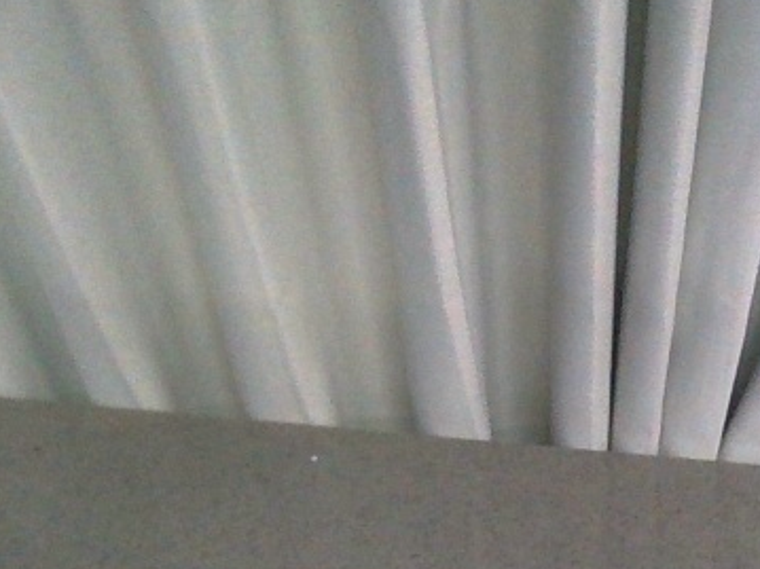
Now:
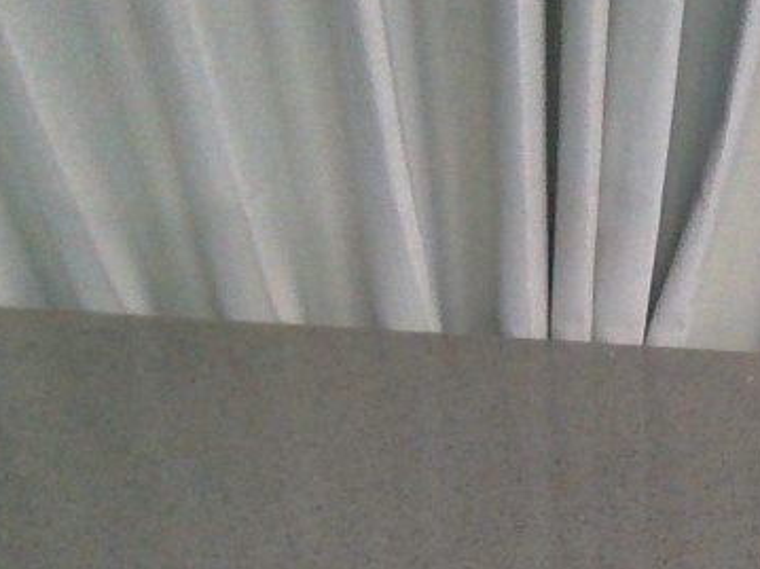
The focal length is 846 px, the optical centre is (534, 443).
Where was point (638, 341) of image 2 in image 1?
[711, 456]
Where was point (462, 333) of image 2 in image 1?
[513, 442]
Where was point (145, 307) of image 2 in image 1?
[161, 404]
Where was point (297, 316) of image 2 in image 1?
[329, 418]
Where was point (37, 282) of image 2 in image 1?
[43, 375]
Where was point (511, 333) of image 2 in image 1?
[568, 443]
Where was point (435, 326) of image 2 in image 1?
[483, 434]
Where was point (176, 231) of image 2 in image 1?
[196, 326]
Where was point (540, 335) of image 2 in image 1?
[601, 446]
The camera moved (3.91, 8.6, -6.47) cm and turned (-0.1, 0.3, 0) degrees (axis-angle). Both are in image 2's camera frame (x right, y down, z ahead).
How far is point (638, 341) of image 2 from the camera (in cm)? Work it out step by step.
Same point in image 1: (711, 456)
Lens distortion: small
With the camera's turn undone = (711, 456) rotated by (0.1, -0.3, 0) degrees = (706, 455)
Parallax in y = 455 - 341 = 114 px
Pixels from centre = 455 - 443 = 12 px
Depth = (focal length * move down - pixels from centre * move ahead) / parallax = (846 * 8.6 - 12 * (-6.47)) / 114 = (7275.6 - (-77.64)) / 114 = 7353.24 / 114 = 64.5 cm
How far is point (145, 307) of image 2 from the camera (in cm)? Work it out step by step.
Same point in image 1: (161, 404)
Lens distortion: small
With the camera's turn undone = (161, 404) rotated by (0.1, -0.3, 0) degrees = (156, 402)
Parallax in y = 402 - 307 = 95 px
Pixels from centre = 402 - 443 = -41 px
Depth = (focal length * move down - pixels from centre * move ahead) / parallax = (846 * 8.6 - (-41) * (-6.47)) / 95 = (7275.6 - 265.27) / 95 = 7010.33 / 95 = 73.8 cm
